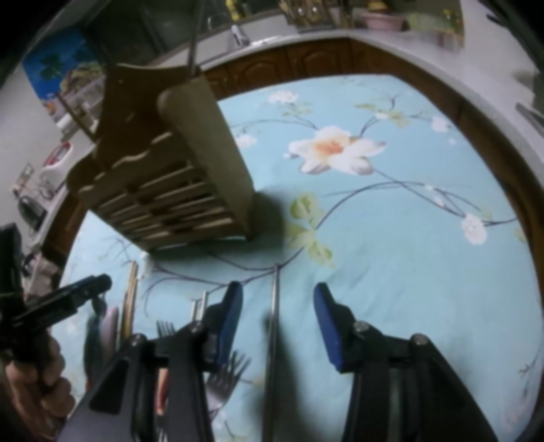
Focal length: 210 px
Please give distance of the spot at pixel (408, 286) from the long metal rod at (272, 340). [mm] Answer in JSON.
{"value_mm": 104}
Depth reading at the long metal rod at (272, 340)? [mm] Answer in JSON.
{"value_mm": 134}
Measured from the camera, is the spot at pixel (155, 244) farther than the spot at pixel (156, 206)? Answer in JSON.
{"value": true}
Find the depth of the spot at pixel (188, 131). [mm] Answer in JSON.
{"value_mm": 102}
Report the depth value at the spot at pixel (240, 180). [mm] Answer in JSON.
{"value_mm": 177}
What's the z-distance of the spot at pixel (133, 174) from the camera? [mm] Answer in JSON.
{"value_mm": 117}
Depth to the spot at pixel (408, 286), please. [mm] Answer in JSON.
{"value_mm": 125}
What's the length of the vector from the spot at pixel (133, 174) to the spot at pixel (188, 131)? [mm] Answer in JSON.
{"value_mm": 54}
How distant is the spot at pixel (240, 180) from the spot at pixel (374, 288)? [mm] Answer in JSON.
{"value_mm": 139}
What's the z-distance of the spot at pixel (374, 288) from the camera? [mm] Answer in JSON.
{"value_mm": 133}
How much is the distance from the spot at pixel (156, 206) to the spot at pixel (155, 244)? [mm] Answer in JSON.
{"value_mm": 72}
